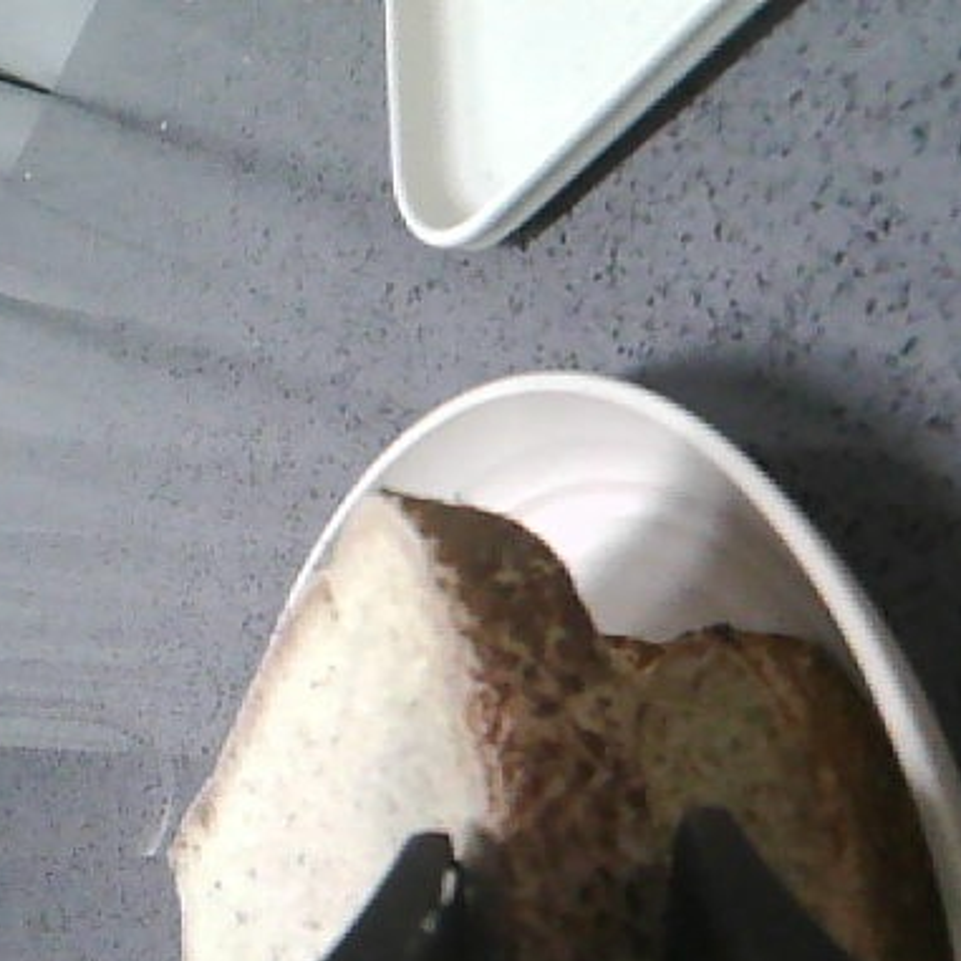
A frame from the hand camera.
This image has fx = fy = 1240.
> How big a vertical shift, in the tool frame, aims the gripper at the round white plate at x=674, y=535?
0.4 inches up
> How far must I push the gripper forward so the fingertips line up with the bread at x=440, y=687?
Approx. 0.8 inches
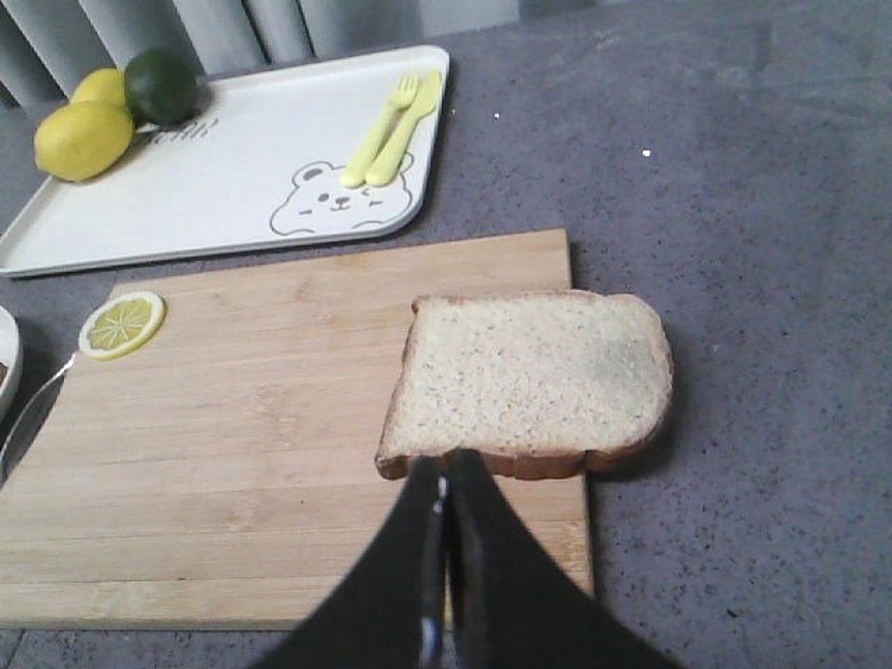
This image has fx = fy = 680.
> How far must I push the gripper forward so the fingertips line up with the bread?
Approx. 8.1 inches
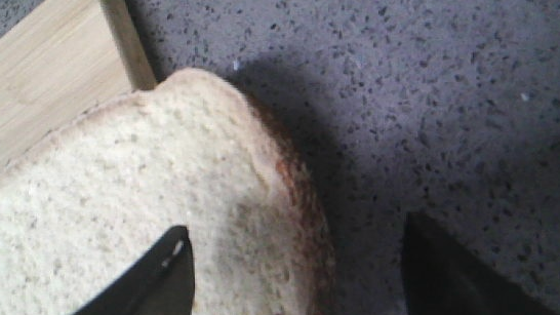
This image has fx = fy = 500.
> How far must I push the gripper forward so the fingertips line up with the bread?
Approx. 1.6 inches
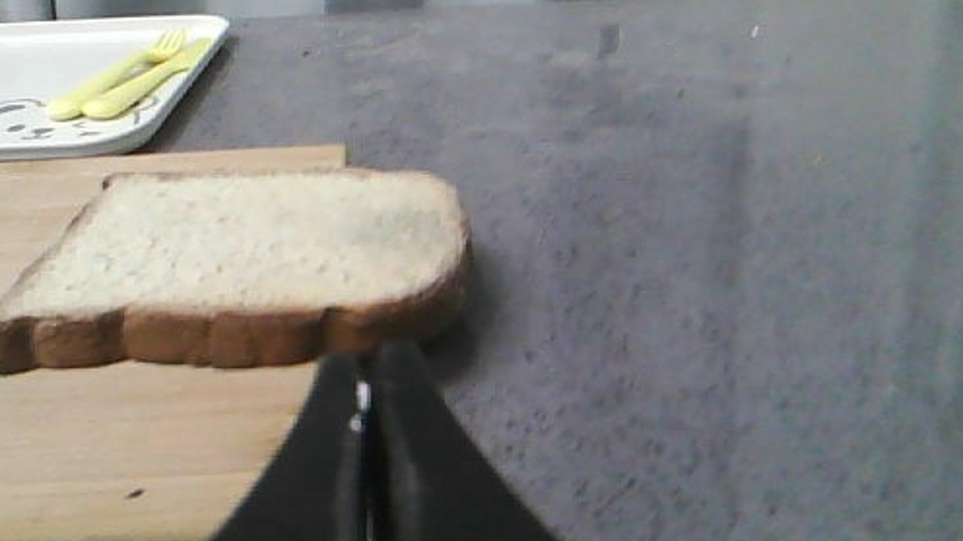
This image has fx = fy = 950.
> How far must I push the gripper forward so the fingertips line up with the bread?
Approx. 6.5 inches
